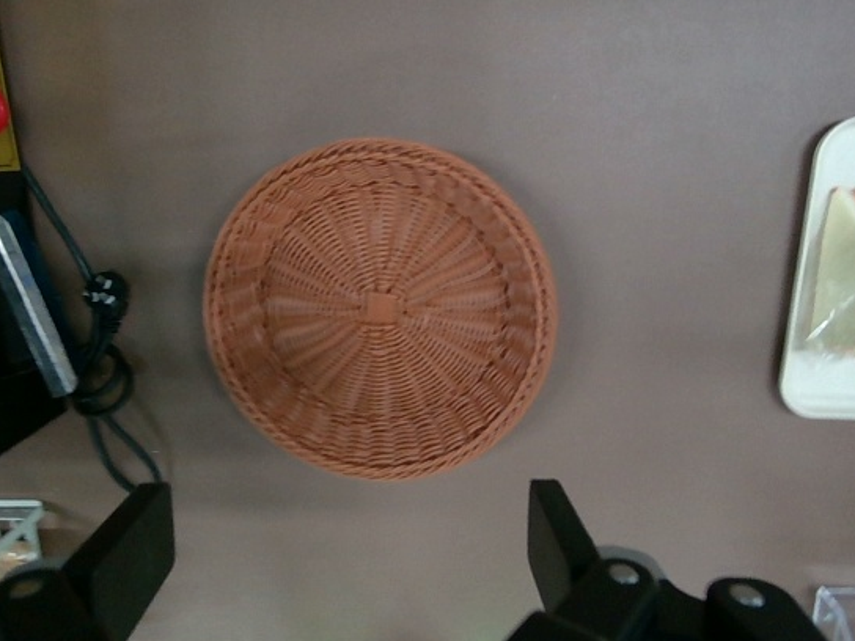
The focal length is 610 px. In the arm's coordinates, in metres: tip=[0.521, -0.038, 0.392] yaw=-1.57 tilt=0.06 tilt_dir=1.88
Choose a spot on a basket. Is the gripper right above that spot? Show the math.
Basket: at (382, 315)
Going straight down, the gripper lands at: (439, 263)
Gap right in the picture: about -0.052 m
Gap up in the picture: about -0.047 m
Picture right, in the arm's axes = (cos(yaw), sin(yaw)) = (cos(-1.57), sin(-1.57)) = (0.001, -1.000)
Picture up, in the arm's axes = (-sin(yaw), cos(yaw)) = (1.000, 0.001)
Move = gap right * picture right + gap up * picture up = -0.052 * (0.001, -1.000) + (-0.047) * (1.000, 0.001) = (-0.047, 0.052) m
Goal = tip + move = (0.521, -0.038) + (-0.047, 0.052) = (0.474, 0.014) m
Length of the move = sqrt((-0.047)^2 + 0.052^2) = 0.070 m
Lined up (within 0.02 m)? 0.070 >= 0.02, so no
